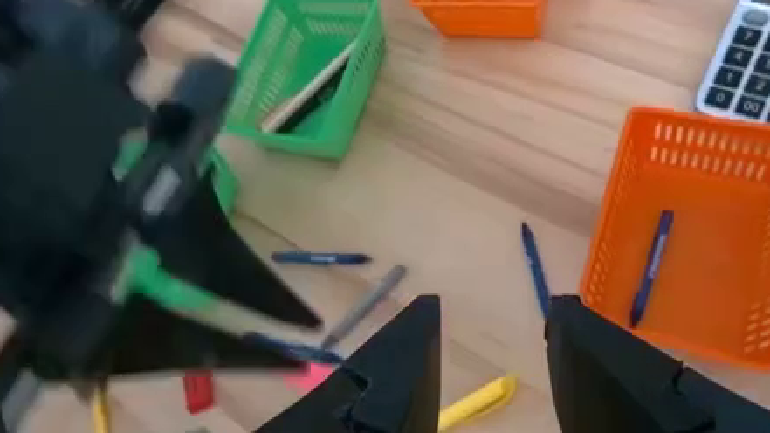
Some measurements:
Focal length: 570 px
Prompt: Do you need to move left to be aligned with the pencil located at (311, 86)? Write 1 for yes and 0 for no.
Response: 1

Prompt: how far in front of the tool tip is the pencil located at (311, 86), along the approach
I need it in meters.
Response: 0.424m

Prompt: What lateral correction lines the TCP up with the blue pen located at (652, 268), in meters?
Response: right: 0.129m

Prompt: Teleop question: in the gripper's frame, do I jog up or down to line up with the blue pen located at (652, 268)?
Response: down

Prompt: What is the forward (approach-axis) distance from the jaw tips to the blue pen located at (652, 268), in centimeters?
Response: 25.4cm

